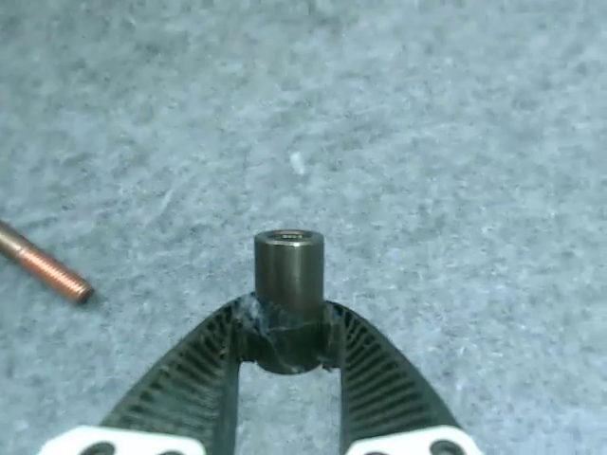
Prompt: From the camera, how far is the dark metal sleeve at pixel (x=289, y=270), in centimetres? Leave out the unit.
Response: 9.7

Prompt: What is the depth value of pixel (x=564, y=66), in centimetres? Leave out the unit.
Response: 17.2

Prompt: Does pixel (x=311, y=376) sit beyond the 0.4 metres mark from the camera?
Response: No

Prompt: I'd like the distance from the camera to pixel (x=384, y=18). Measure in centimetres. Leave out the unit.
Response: 17.8

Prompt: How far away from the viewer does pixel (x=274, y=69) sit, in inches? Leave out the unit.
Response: 7.0

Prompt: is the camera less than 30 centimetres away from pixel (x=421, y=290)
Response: Yes

